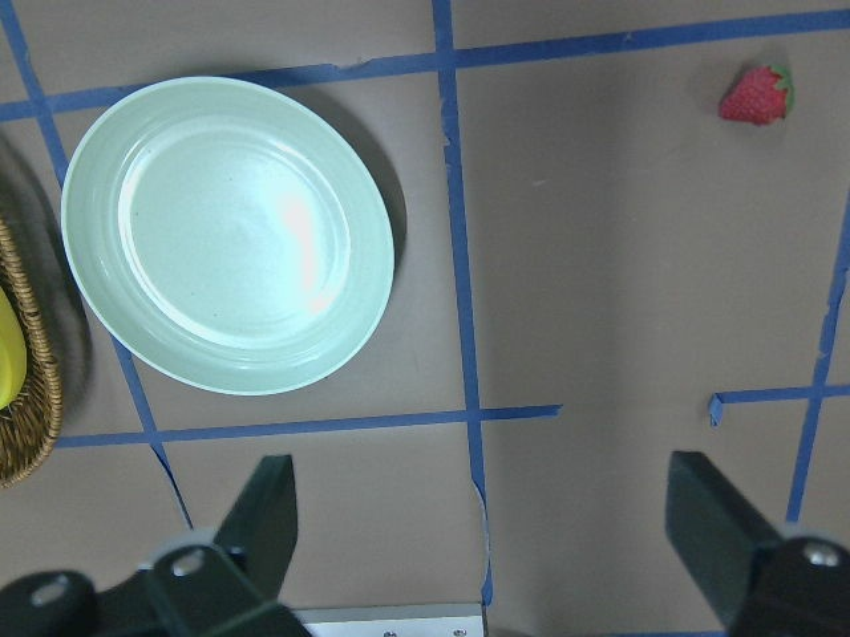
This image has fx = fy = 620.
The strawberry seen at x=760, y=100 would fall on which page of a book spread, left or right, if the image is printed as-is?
right
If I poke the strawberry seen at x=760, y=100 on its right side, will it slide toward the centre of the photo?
yes
